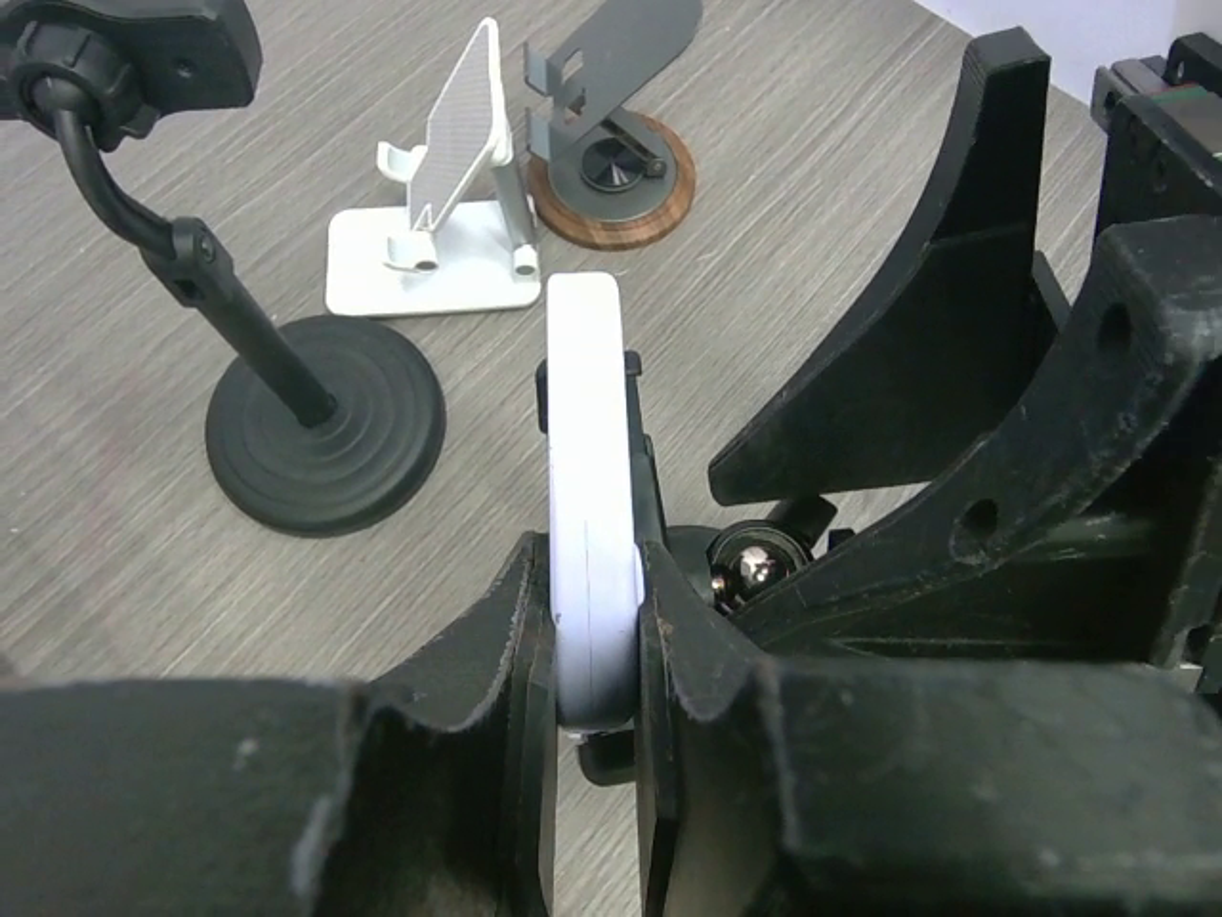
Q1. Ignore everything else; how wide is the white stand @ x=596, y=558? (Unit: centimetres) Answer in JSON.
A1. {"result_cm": 1.1}

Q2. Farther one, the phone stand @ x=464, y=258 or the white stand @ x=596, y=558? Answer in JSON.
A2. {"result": "phone stand"}

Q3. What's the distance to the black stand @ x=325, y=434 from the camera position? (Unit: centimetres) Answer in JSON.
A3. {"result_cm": 34.4}

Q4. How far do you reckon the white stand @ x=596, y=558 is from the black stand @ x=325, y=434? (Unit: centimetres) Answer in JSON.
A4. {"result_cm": 27.5}

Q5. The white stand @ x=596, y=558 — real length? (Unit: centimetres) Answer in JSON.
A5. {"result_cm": 7.1}

